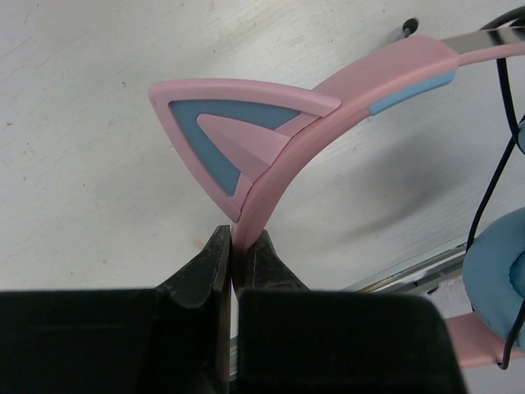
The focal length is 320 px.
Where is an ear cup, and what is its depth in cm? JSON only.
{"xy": [495, 260], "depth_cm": 17.0}
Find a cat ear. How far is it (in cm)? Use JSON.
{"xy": [228, 127], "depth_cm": 9.4}
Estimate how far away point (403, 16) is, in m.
0.217
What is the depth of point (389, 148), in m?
0.252
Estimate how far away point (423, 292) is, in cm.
30.5
